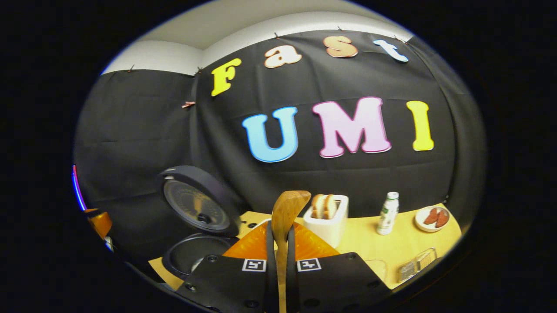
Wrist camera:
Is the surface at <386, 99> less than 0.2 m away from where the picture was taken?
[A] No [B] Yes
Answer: A
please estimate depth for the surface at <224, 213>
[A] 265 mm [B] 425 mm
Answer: A
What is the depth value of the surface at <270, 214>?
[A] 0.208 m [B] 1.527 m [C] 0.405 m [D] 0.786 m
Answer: D
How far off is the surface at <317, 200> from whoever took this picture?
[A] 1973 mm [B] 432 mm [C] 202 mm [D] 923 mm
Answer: B
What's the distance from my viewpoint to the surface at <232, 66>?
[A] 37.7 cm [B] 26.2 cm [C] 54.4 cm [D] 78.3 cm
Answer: D
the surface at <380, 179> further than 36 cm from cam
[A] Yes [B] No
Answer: A
